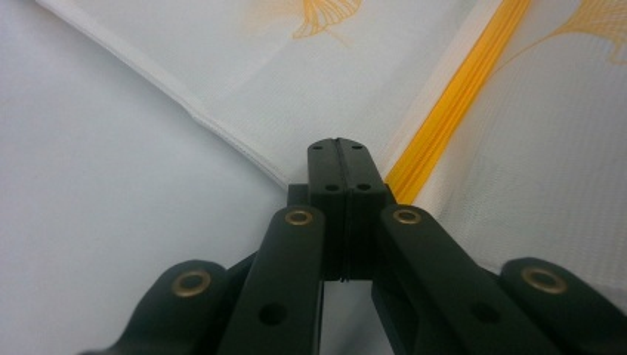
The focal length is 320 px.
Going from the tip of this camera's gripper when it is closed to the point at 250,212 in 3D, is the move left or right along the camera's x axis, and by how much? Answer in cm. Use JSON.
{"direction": "left", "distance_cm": 2.6}

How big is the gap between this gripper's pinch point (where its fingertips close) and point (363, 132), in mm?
21

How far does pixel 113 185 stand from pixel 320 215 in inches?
3.45

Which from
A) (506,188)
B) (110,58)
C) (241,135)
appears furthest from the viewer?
(110,58)

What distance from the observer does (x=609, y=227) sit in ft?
0.335

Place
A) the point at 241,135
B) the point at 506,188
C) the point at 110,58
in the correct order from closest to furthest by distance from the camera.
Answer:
the point at 506,188, the point at 241,135, the point at 110,58

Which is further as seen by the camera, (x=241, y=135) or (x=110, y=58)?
(x=110, y=58)

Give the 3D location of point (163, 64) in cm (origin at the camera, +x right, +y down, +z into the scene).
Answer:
(-6.7, -5.0, 14.2)

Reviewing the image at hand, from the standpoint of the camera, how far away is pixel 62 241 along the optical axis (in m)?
0.108

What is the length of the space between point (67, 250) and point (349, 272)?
95 mm

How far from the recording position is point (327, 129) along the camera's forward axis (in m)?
0.122

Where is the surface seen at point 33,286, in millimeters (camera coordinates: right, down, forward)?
(-89, 35, 102)

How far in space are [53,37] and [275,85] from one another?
0.393ft

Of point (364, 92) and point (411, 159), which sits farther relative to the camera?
point (364, 92)

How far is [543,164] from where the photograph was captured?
0.104 m

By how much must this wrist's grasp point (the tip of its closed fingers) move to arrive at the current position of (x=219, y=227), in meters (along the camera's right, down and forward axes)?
(-0.036, 0.021, 0.001)

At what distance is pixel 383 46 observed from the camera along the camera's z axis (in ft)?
0.468

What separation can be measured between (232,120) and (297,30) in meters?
0.054

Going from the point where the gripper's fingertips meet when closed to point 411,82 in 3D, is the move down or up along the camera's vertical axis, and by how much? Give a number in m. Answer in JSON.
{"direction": "up", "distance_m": 0.036}

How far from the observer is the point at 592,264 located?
0.095 m

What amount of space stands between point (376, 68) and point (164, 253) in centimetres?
11.0

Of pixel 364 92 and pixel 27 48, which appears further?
pixel 27 48

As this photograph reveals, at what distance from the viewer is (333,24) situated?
0.145m

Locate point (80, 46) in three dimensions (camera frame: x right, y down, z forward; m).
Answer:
(-0.113, -0.064, 0.155)

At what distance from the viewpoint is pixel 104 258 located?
10.5cm

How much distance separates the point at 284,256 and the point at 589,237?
0.101m

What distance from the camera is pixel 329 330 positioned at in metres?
0.092
